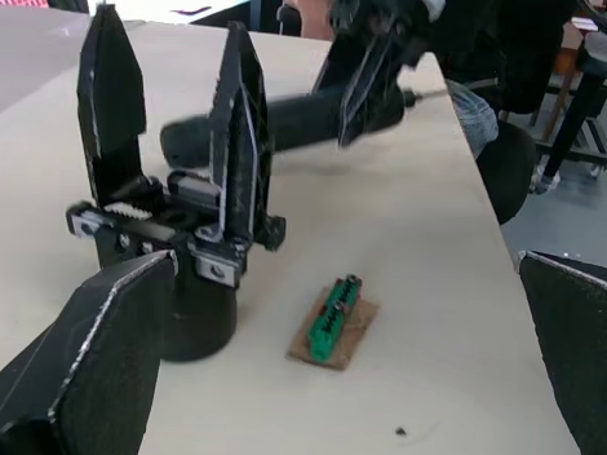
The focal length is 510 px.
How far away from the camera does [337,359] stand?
22.7 centimetres

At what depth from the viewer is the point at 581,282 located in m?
0.080

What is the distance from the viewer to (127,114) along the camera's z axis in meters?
0.197

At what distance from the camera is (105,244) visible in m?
0.194

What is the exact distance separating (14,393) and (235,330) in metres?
0.182

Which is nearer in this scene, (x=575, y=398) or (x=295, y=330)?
(x=575, y=398)

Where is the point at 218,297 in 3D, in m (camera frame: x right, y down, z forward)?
(-0.035, 0.029, 0.211)

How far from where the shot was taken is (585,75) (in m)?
0.936

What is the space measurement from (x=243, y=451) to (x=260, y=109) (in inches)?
4.97

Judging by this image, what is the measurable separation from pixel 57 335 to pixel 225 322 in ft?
0.524

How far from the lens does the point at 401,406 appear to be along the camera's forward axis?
211mm

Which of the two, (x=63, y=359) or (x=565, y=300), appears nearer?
(x=63, y=359)

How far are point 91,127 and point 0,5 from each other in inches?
28.08

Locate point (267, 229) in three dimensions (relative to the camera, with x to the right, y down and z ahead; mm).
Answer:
(-14, 1, 202)

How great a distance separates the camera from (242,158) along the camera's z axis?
176 mm

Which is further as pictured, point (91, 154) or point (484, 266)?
point (484, 266)

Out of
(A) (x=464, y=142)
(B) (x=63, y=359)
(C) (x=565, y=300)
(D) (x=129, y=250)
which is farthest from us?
(A) (x=464, y=142)

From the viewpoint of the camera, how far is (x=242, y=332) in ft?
0.793

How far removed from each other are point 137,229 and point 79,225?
3.1 centimetres

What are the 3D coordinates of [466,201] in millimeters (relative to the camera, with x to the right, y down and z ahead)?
(116, -19, 360)

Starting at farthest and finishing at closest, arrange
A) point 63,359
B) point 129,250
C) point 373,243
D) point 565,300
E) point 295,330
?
point 373,243
point 295,330
point 129,250
point 565,300
point 63,359

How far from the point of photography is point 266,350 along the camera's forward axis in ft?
0.766

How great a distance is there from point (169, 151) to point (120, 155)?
0.398 feet
